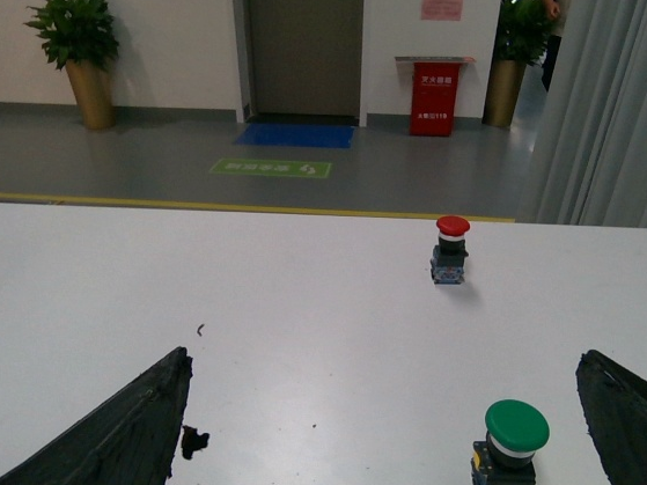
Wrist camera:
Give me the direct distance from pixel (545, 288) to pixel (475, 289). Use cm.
8.4 centimeters
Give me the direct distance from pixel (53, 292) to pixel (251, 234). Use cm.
24.7 centimeters
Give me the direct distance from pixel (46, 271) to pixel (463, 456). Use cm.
51.7 centimeters
